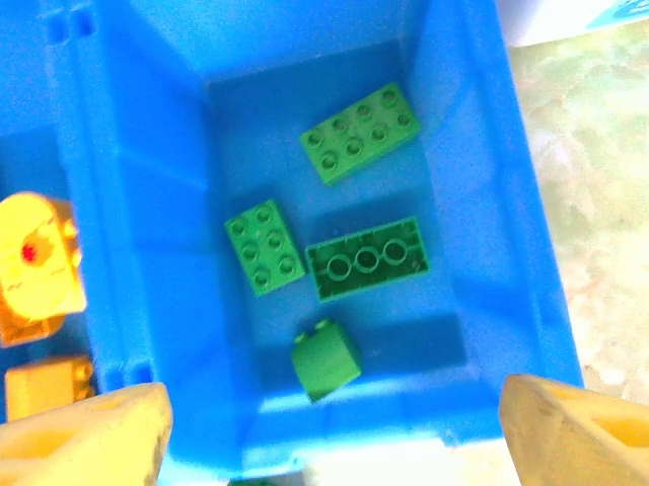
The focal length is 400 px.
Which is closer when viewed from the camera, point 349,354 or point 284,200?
point 349,354

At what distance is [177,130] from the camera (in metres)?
0.197

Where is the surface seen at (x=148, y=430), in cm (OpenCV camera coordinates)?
(-3.9, 4.0, 8.4)

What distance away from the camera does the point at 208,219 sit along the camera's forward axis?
215 mm

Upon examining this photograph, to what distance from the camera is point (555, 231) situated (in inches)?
9.22

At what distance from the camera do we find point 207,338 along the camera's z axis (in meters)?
0.185

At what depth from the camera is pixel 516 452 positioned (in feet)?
0.284

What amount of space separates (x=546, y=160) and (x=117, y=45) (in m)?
0.232

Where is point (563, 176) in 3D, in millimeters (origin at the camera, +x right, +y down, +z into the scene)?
(142, -40, 235)

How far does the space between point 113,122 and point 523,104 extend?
22.3 cm

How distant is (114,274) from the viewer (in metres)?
0.142

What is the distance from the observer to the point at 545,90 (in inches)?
9.35

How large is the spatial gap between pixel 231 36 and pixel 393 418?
21.5 cm

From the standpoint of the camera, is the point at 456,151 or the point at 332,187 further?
the point at 332,187

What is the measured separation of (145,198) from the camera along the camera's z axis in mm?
157

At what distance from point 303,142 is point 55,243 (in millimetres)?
139

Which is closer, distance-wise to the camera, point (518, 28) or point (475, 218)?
point (475, 218)

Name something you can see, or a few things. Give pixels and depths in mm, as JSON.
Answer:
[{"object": "upturned brick", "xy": [367, 259], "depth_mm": 225}]
